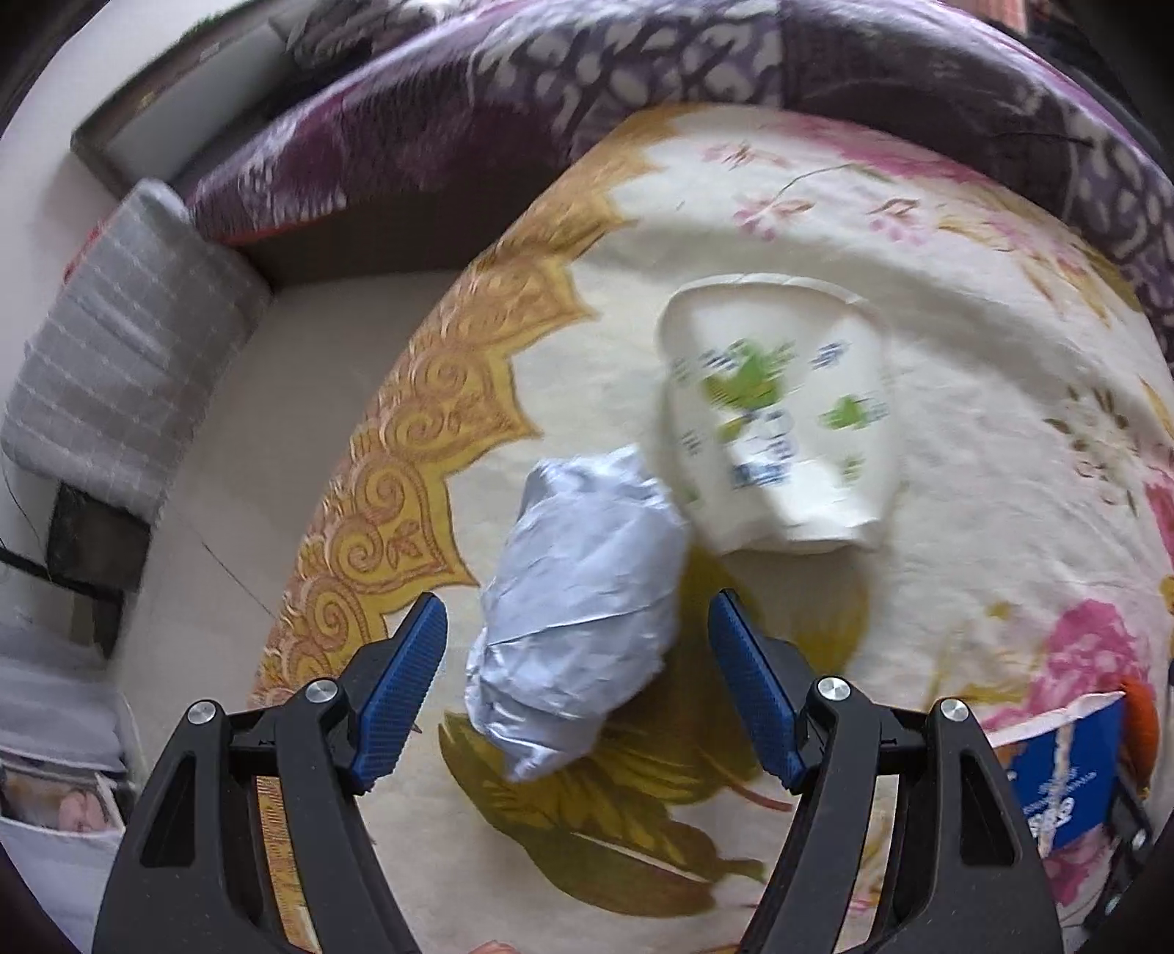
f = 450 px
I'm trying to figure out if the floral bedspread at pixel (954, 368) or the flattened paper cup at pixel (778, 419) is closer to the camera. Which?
flattened paper cup
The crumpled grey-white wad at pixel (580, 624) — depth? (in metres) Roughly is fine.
0.10
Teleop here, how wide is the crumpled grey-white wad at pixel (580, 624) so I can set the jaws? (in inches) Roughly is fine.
2
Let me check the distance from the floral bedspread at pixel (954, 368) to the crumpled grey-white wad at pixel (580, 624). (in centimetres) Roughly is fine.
18
